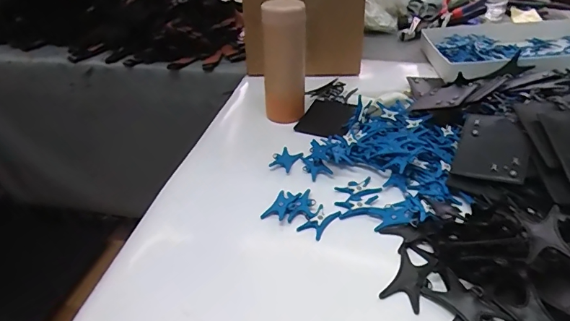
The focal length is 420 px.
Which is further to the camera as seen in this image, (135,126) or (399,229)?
(135,126)

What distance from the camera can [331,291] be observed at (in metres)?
0.39

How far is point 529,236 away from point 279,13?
0.41m

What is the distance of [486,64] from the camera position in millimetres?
675

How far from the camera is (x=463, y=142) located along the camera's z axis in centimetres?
52.3

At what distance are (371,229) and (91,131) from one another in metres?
0.86

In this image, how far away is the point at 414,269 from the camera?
0.41 meters

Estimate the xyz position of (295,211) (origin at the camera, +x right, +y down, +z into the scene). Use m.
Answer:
(0.012, 0.058, 0.478)

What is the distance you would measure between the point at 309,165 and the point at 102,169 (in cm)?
81.8

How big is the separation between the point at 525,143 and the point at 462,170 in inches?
3.11

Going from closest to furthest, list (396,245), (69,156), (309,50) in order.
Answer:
(396,245) → (309,50) → (69,156)

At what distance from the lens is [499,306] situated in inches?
14.05

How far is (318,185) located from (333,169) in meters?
0.03

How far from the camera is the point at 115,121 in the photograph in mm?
1052

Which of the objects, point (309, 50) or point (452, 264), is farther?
point (309, 50)

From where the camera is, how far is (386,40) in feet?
3.30

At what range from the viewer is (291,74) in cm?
63.2

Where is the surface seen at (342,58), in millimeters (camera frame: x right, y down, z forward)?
(108, -192, 791)

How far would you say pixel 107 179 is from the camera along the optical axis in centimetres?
119.8

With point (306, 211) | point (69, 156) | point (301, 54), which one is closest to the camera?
point (306, 211)

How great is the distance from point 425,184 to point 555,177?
0.450 ft

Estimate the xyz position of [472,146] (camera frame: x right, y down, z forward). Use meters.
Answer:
(0.229, -0.017, 0.514)

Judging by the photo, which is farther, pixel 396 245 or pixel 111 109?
pixel 111 109
